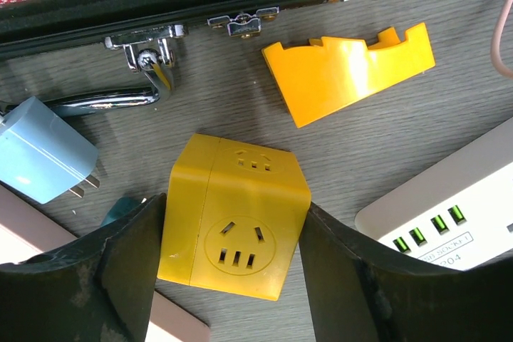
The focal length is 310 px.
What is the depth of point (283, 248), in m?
0.132
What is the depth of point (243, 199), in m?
0.125
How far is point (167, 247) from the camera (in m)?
0.132
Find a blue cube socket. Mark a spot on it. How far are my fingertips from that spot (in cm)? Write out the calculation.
Where the fingertips would meet: at (231, 206), depth: about 14.9 cm
Blue cube socket: at (33, 152), depth: about 14.8 cm
Ahead = object depth - fingertip depth = 14.8 - 14.9 = -0.1 cm
Right of the fingertips: about -9.6 cm
Down from the fingertips: about -2.6 cm
Straight-line distance = sqrt(ahead^2 + right^2 + down^2) = sqrt((-0.1)^2 + (-9.6)^2 + (-2.6)^2) = 9.9 cm
